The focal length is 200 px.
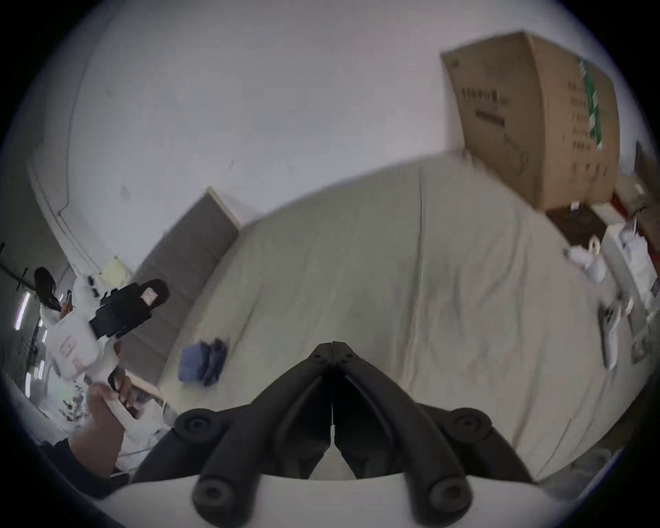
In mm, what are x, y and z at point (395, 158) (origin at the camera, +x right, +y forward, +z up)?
(339, 873, 543)

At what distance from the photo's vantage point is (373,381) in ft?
0.228

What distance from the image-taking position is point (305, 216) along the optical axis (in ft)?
2.940

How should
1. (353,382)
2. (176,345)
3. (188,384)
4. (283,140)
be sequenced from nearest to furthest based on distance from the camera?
1. (353,382)
2. (188,384)
3. (176,345)
4. (283,140)

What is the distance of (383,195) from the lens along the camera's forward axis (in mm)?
720

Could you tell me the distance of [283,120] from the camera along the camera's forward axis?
0.795 metres

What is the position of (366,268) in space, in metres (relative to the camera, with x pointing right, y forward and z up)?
(0.097, 0.509, -0.012)

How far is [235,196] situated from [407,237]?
1138 mm

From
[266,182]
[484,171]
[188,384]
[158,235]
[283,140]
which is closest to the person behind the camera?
[188,384]

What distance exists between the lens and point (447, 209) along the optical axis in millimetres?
512

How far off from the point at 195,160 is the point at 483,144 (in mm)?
1587

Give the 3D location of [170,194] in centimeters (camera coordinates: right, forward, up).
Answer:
(-129.7, 117.3, 56.6)

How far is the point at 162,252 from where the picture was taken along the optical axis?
2.483 ft

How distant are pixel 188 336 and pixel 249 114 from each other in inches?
44.55

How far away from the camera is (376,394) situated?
6.2cm

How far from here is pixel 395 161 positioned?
0.885m

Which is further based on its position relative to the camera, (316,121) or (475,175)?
(316,121)

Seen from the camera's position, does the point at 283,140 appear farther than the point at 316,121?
Yes

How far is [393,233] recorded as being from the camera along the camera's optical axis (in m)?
0.554

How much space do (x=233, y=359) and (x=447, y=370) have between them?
552 mm

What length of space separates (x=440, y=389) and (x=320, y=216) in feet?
2.467

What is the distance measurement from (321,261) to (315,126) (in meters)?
0.699

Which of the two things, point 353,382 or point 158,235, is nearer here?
point 353,382
